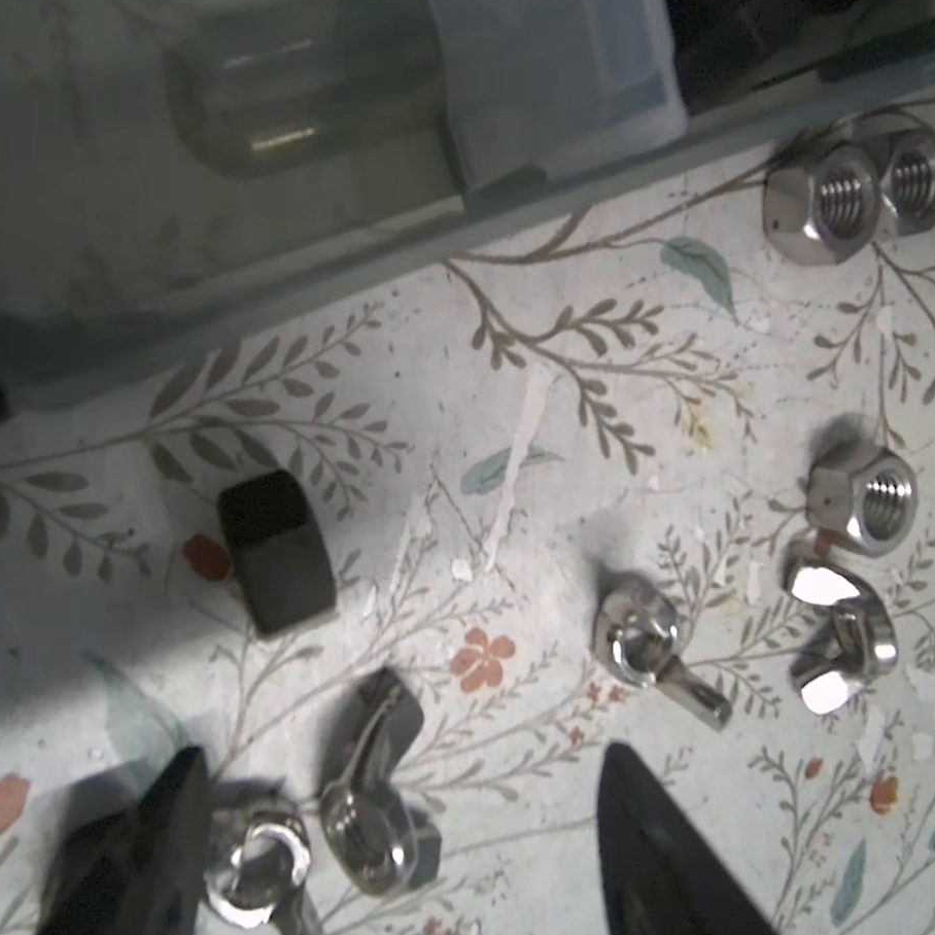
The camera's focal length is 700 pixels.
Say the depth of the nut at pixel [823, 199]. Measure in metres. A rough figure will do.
0.16

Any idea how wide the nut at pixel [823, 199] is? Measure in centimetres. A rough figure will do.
3

